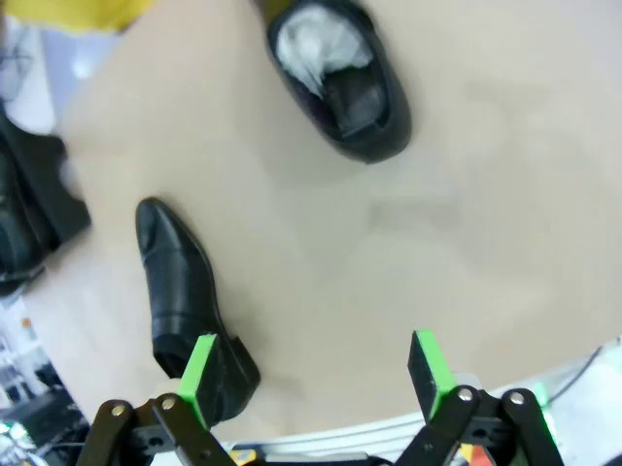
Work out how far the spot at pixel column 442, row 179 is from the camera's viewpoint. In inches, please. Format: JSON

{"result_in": 11.7}

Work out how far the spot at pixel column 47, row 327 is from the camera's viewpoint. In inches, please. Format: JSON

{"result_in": 24.4}

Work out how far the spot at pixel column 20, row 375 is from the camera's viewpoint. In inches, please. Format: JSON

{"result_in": 117.7}

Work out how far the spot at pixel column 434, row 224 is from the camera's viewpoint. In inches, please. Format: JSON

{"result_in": 12.1}

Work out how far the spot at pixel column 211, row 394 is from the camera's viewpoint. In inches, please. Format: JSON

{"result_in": 4.3}

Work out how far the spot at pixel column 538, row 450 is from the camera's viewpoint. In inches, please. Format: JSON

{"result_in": 2.4}

